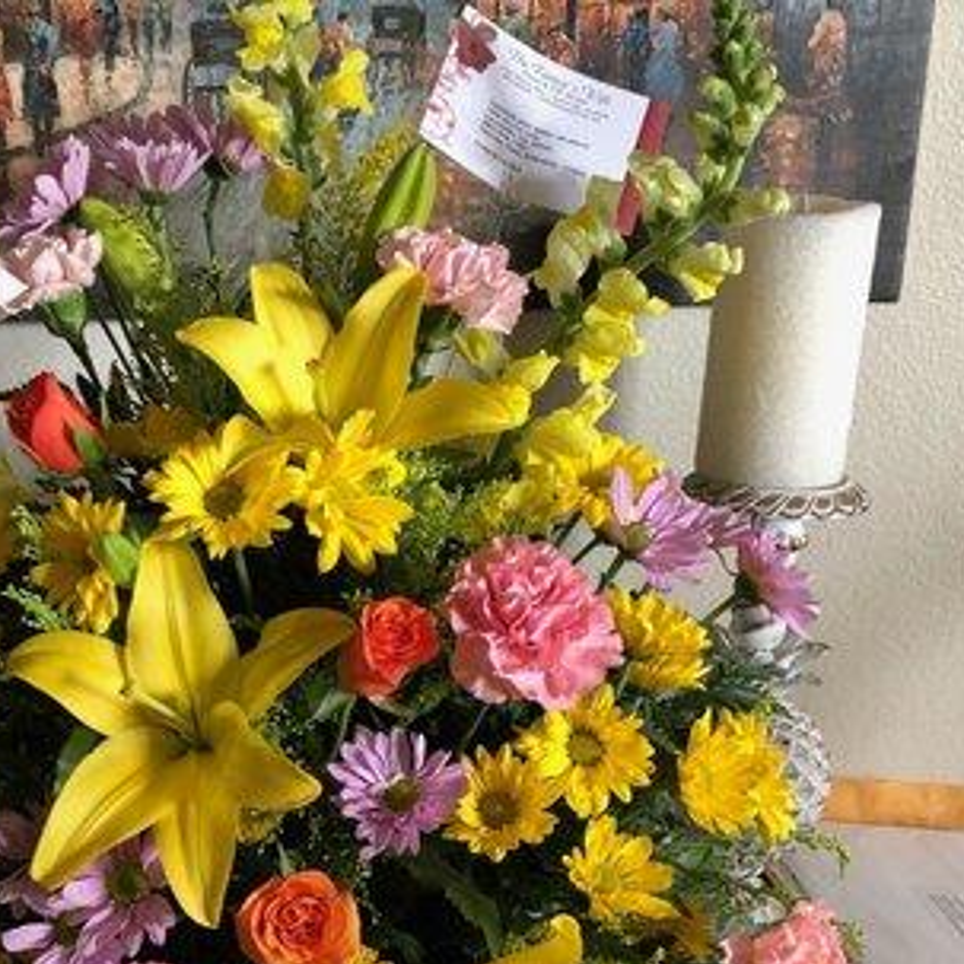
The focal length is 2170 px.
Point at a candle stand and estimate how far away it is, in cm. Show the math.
Pixel: (771, 628)
Edges: (774, 488), (806, 825)
Apparent size = √((806 - 774)² + (825 - 488)²) = 339 px
Physical size ≈ 17.8 cm
Distance from the camera = focal length × physical size / apparent size = 2170 × 17.8 / 339 = 113.9 cm
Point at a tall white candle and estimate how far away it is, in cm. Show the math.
Pixel: (787, 348)
Edges: (755, 485), (825, 198)
Apparent size = √((825 - 755)² + (485 - 198)²) = 295 px
Physical size ≈ 15.4 cm
Distance from the camera = focal length × physical size / apparent size = 2170 × 15.4 / 295 = 113.3 cm
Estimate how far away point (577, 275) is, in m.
0.948
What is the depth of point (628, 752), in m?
0.900
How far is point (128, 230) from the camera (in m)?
0.951
